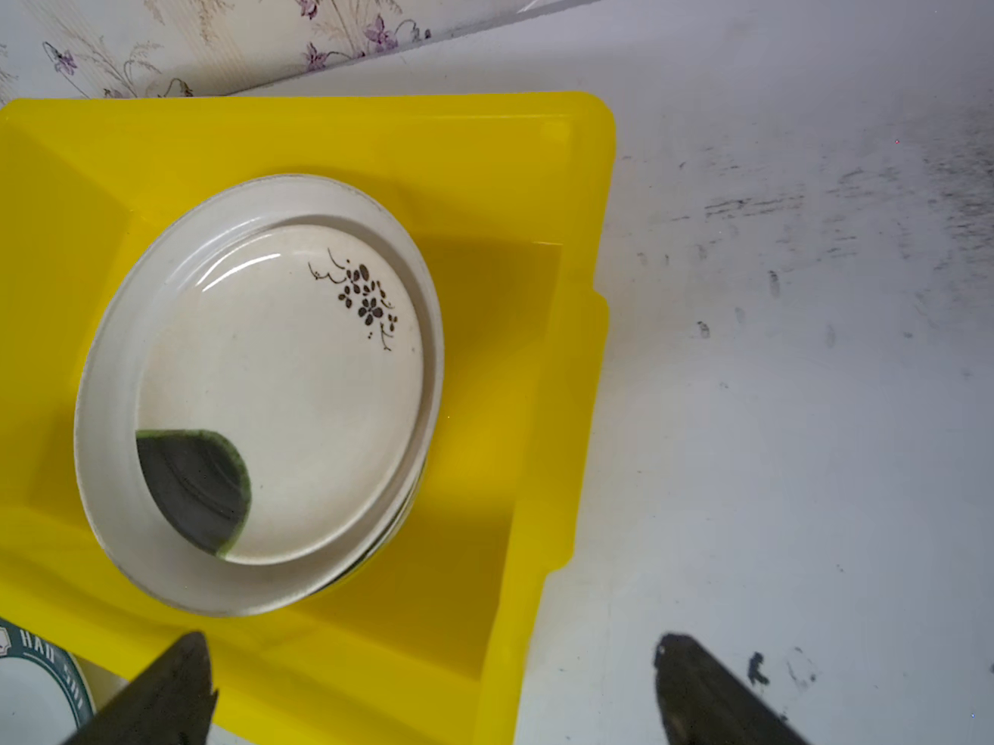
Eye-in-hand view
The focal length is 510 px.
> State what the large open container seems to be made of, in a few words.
Smooth, glossy plastic
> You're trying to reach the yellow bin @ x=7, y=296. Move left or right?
left
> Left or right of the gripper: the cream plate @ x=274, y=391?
left
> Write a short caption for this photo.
Stacked dishes, the top one decorated with small dark flowers, sit in a yellow bin on a scuffed white surface.
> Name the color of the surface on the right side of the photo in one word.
White
